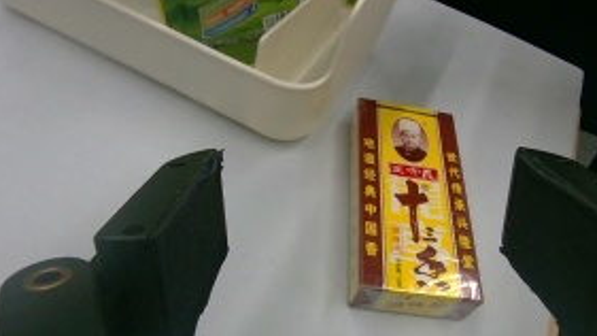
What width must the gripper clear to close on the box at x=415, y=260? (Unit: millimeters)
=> The true width of the box at x=415, y=260 is 61mm.
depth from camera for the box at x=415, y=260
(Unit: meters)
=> The estimated depth of the box at x=415, y=260 from the camera is 0.214m.
